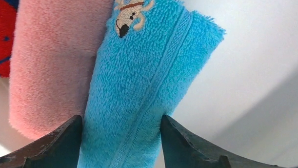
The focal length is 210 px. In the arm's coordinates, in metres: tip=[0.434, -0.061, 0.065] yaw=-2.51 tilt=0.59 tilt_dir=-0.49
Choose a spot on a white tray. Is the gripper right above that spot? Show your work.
White tray: at (256, 51)
Spot straight below the gripper: (121, 118)
Gap right in the picture ≈ 0.090 m
Gap up in the picture ≈ 0.044 m
Picture right, in the arm's axes = (cos(yaw), sin(yaw)) = (cos(-2.51), sin(-2.51)) = (-0.807, -0.590)
Picture up, in the arm's axes = (-sin(yaw), cos(yaw)) = (0.590, -0.807)
Move = gap right × picture right + gap up × picture up = 0.090 × (-0.807, -0.590) + 0.044 × (0.590, -0.807) = (-0.047, -0.089) m
Target = tip + move = (0.434, -0.061) + (-0.047, -0.089) = (0.387, -0.150) m
Length of the move = √((-0.047)² + (-0.089)²) = 0.101 m
Lined up (within 0.02 m)? 0.101 ≥ 0.02, so no
